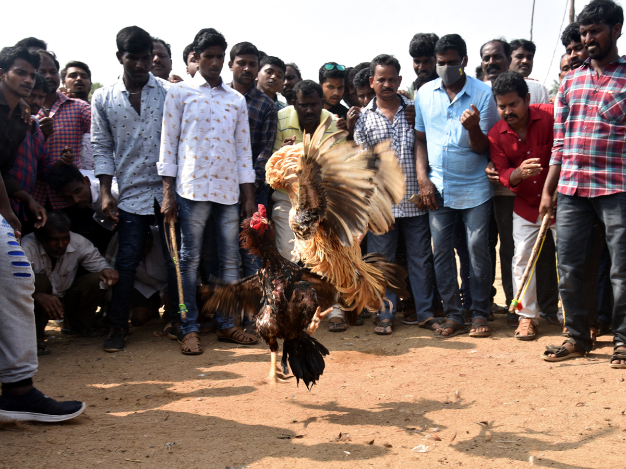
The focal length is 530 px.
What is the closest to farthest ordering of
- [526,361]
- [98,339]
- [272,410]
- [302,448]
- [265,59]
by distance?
[302,448]
[272,410]
[526,361]
[98,339]
[265,59]

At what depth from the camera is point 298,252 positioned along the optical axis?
397 cm

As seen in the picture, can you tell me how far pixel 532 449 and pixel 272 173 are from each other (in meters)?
2.41

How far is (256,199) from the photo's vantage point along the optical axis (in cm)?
582

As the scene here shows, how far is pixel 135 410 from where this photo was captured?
3.78m

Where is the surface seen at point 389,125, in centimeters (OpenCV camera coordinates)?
(82, -116, 563)

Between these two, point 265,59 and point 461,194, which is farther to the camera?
point 265,59

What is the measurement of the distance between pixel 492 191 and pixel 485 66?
1859mm

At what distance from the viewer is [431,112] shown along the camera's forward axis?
17.8 ft

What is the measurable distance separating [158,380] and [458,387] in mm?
2428

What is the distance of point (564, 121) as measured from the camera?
14.9ft

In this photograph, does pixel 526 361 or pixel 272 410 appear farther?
pixel 526 361

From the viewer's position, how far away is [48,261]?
530cm

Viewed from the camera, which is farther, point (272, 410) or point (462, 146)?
point (462, 146)

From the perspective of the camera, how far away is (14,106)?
4.80 meters

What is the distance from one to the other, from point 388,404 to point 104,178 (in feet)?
11.4

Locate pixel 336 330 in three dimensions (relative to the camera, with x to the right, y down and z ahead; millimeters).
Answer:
(251, 1035, 5719)

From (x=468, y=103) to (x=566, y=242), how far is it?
1.71 meters

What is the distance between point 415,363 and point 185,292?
2273 millimetres

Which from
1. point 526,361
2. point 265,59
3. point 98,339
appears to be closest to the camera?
point 526,361

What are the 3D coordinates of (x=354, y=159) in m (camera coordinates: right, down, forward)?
(0.28, -0.50, 3.52)

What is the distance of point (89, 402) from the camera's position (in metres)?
3.95

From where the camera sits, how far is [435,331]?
5.45 meters
